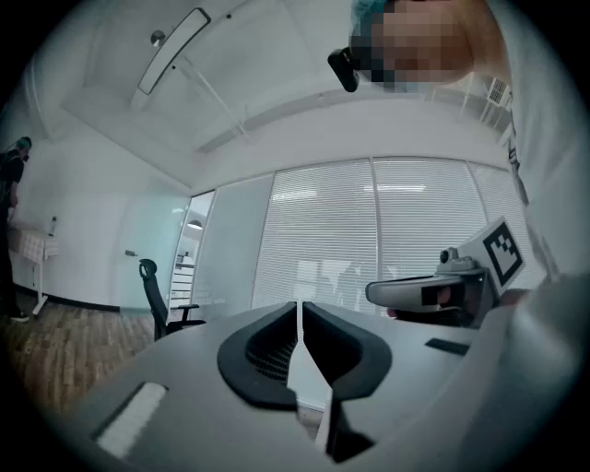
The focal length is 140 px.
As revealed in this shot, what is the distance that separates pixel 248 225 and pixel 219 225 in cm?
56.0

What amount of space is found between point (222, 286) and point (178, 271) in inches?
67.81

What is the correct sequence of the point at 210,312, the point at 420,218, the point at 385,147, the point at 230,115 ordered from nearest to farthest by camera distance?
the point at 420,218 < the point at 385,147 < the point at 210,312 < the point at 230,115

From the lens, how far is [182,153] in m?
2.233

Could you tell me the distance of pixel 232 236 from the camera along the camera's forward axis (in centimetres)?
162.7

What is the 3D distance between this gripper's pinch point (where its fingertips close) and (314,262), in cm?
107.7

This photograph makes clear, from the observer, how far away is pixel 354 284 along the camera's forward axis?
3.284ft

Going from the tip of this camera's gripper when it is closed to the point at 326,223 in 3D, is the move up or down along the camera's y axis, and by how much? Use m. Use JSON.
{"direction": "up", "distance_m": 0.165}

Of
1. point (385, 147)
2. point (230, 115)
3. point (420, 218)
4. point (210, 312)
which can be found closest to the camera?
point (420, 218)

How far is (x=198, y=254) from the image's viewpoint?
1.827 metres

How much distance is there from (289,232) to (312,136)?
4.208ft

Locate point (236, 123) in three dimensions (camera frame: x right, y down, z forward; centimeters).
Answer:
(-107.1, -197.6, 191.1)

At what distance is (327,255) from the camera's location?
114.0 centimetres

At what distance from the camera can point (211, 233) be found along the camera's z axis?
1825 mm

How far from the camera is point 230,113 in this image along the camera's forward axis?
1727mm

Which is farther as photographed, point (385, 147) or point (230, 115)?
point (230, 115)

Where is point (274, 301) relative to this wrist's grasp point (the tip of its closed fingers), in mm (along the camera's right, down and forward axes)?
(-226, 555, 1090)

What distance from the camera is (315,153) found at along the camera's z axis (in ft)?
4.788

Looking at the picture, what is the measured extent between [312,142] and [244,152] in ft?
4.007

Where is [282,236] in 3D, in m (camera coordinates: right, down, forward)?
(-0.151, 0.004, 1.354)

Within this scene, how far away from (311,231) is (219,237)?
1.259m

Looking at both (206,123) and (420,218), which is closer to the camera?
(420,218)

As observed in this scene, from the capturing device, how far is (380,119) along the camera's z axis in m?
1.218

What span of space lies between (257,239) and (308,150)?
3.940 ft

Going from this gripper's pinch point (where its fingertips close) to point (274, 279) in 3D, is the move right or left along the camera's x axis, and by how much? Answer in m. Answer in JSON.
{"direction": "left", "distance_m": 0.230}

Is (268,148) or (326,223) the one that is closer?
(326,223)

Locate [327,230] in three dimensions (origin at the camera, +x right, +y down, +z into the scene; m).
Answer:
(0.261, -0.053, 1.199)
